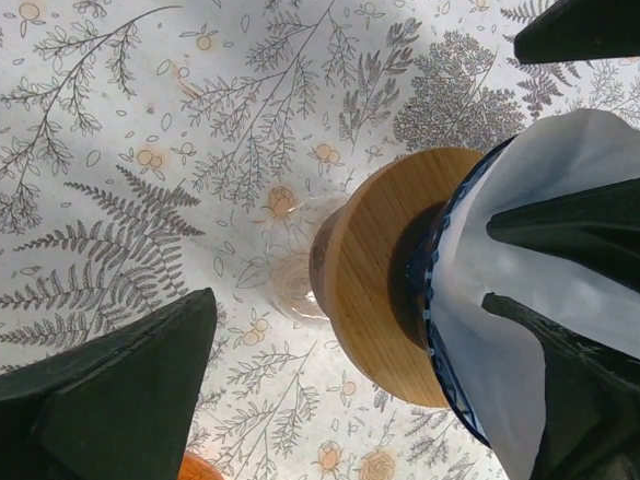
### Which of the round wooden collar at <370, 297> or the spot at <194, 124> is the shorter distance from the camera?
The round wooden collar at <370, 297> is closest.

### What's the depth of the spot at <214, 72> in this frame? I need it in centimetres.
About 29.4 cm.

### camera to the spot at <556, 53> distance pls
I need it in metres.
The camera is 0.180 m from the spot at <556, 53>.

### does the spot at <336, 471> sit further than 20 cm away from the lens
yes

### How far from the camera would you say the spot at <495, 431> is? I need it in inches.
It's about 4.7 in away.

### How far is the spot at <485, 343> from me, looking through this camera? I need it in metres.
About 0.123 m.

